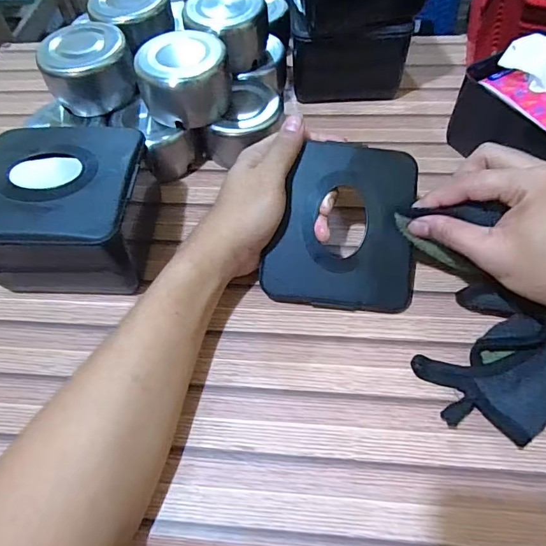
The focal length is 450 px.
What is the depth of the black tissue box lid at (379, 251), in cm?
35.1
